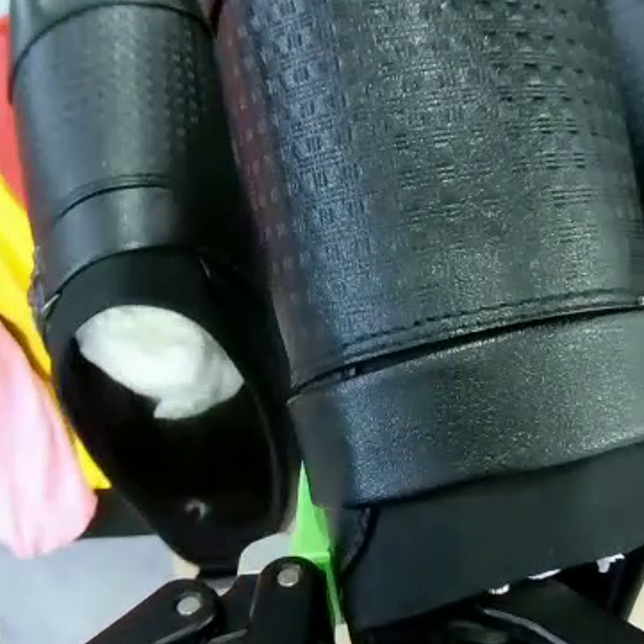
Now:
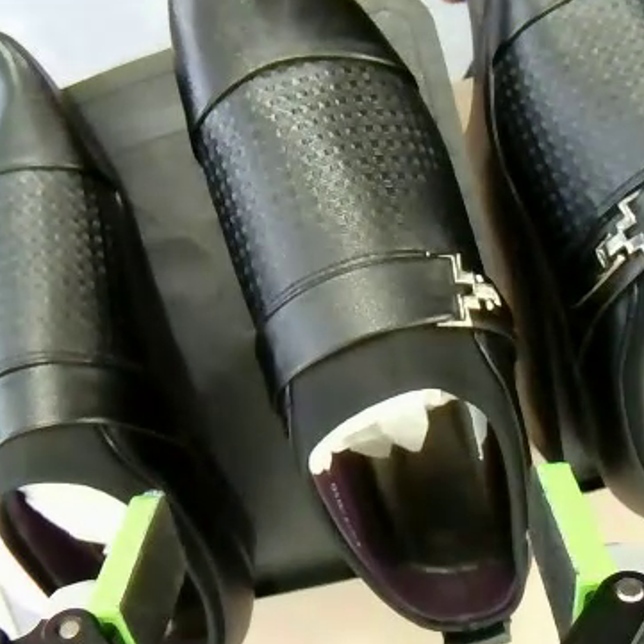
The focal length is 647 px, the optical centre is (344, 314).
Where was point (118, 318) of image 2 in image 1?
[215, 158]
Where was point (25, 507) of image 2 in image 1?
[78, 355]
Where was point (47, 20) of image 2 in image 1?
out of view
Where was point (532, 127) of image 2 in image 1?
[620, 43]
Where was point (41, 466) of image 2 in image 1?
[132, 288]
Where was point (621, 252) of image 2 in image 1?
out of view
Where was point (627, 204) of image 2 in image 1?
out of view
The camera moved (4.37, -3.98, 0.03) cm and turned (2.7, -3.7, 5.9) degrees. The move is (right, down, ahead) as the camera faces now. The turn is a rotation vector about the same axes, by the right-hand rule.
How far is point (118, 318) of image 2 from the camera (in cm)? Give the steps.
Match in image 1: (215, 158)
Lens distortion: too large to triangulate
Depth ~ 21.5 cm
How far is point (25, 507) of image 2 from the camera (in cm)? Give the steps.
Match in image 1: (78, 355)
Lens distortion: too large to triangulate
Depth ~ 21.7 cm
